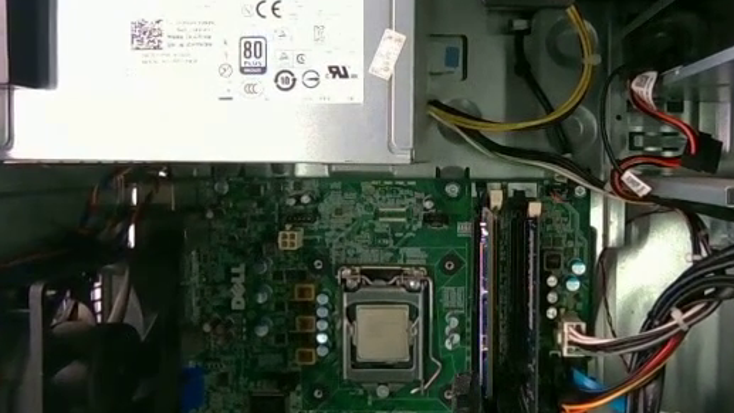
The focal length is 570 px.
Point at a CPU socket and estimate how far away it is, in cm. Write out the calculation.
Position in the image: (386, 317)
Edge pixels: (384, 266), (384, 382)
Apparent span = 382 − 266 = 116 px
Physical span ≈ 6.6 cm
Distance from the camera = focal length × physical span ÷ apparent span = 570 × 6.6 ÷ 116 = 32.4 cm
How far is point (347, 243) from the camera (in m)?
0.322
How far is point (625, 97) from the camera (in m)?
0.324
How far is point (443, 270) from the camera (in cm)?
32.2
